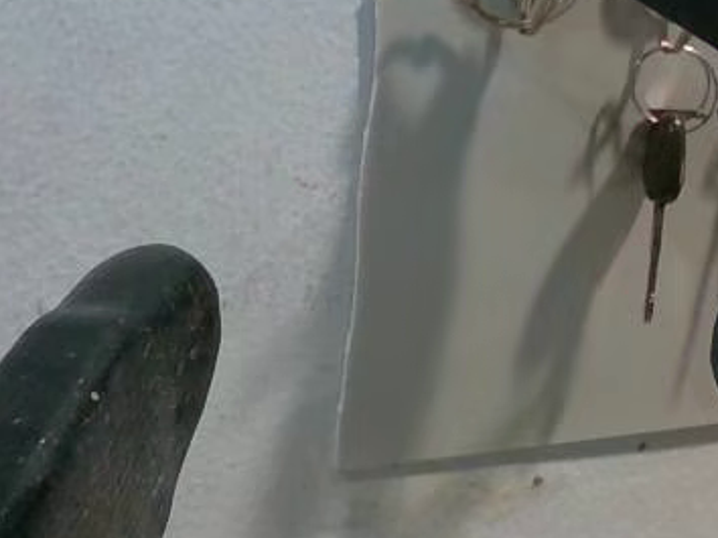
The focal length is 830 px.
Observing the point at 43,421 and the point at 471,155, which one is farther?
the point at 471,155

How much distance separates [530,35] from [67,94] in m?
0.15

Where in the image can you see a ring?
(648, 110)

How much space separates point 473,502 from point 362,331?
94 millimetres

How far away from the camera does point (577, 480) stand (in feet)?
1.14

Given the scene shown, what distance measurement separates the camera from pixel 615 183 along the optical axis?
0.30m

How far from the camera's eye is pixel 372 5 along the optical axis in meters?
0.26

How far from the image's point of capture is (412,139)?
27.3cm

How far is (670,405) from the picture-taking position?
0.35 meters

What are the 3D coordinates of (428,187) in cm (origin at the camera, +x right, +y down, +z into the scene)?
(2.4, -2.8, 28.0)

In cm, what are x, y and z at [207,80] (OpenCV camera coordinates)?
(-4.5, -5.7, 24.9)

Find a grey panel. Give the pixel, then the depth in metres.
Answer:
(566, 354), 0.322 metres

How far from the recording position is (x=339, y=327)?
0.29 m

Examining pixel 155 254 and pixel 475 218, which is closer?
pixel 155 254

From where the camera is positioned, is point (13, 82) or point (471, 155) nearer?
point (13, 82)

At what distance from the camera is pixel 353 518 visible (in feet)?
1.03

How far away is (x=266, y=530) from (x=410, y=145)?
148 mm

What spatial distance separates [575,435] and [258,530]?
0.13 m

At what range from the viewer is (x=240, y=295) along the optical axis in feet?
0.89
